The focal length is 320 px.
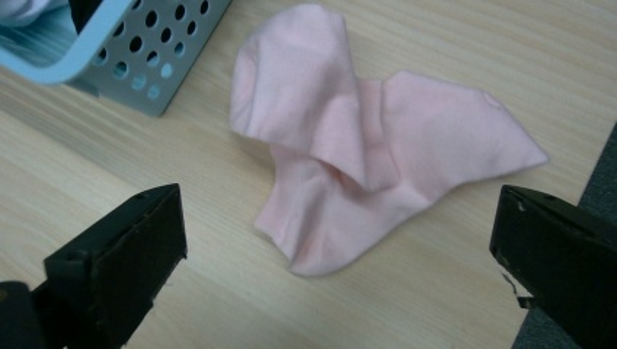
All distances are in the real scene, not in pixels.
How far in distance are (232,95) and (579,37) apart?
216 mm

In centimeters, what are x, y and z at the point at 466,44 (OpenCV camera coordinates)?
(9.9, -8.1, 19.7)

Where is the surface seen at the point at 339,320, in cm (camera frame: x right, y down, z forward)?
(1.9, 8.6, 18.5)

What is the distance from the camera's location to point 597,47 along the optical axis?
190 millimetres

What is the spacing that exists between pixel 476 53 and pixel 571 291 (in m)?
0.173

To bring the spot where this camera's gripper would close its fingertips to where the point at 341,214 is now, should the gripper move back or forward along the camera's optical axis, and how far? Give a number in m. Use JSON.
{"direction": "forward", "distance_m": 0.079}

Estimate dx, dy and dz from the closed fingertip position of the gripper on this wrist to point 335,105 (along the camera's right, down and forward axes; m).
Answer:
(0.007, -0.045, 0.066)

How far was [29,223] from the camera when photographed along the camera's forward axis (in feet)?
0.684

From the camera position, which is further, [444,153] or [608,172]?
[608,172]

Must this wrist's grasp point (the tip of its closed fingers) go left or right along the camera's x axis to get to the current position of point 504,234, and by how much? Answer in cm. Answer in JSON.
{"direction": "right", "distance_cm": 4.3}

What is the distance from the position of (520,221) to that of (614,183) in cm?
103.7

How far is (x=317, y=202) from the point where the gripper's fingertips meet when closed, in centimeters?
8.2

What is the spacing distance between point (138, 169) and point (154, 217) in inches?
6.05

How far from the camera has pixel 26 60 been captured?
13.2 centimetres

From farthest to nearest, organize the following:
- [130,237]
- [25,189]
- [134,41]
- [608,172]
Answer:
[608,172] > [25,189] > [134,41] > [130,237]

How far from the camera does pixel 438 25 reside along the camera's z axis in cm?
20.0

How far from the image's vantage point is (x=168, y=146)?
0.206 meters

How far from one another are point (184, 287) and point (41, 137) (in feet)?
0.470

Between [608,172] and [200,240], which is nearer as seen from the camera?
[200,240]

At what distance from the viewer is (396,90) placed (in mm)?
196

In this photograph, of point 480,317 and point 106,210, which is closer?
point 480,317

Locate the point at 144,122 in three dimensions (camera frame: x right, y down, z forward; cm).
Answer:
(-10.8, -3.4, 20.9)

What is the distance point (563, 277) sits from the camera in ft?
0.216

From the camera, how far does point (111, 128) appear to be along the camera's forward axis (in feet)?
0.690

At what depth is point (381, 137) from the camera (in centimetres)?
19.5

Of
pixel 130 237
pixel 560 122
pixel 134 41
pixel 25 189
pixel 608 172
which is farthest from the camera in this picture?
pixel 608 172

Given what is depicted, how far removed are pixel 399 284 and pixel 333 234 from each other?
47mm
